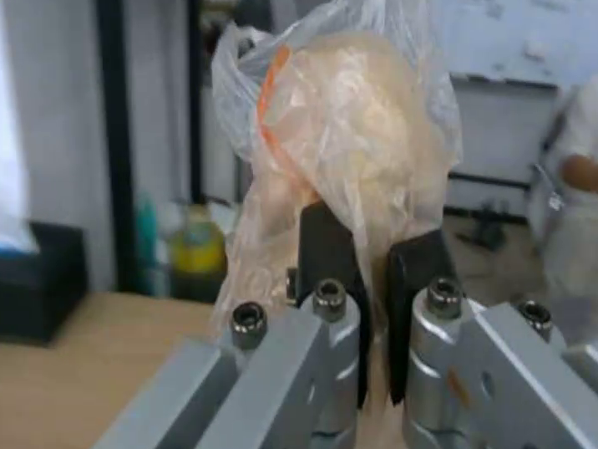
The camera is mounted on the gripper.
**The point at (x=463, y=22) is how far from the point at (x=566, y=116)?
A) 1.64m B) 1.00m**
B

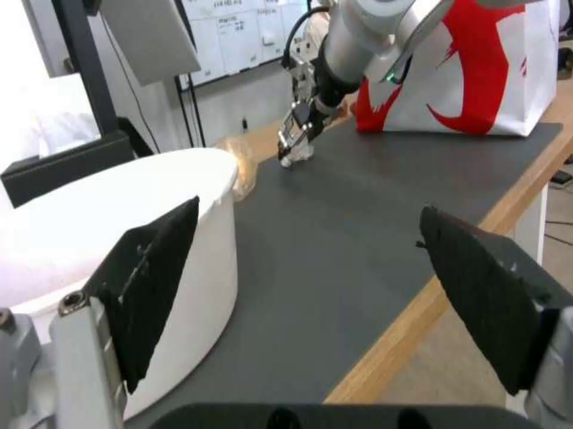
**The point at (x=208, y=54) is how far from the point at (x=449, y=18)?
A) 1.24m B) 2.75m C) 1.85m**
B

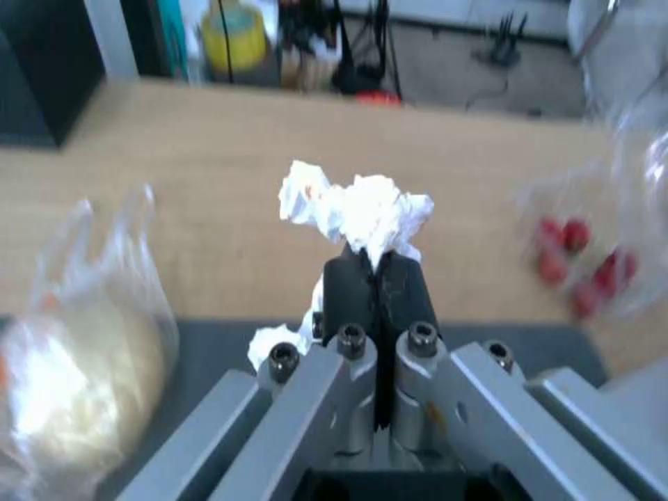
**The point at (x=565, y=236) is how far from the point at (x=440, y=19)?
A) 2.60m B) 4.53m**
A

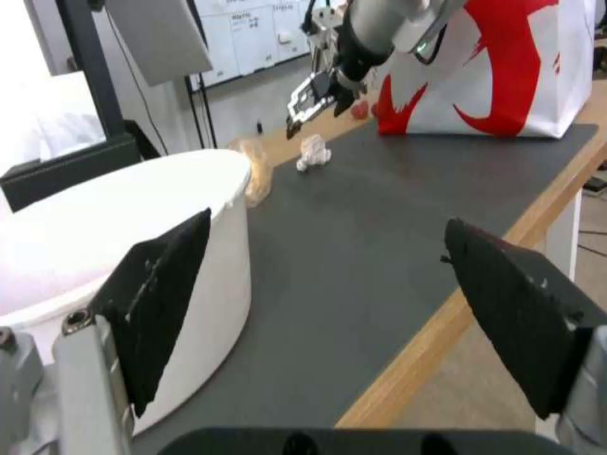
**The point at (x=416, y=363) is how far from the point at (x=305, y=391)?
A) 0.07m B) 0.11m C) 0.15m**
A

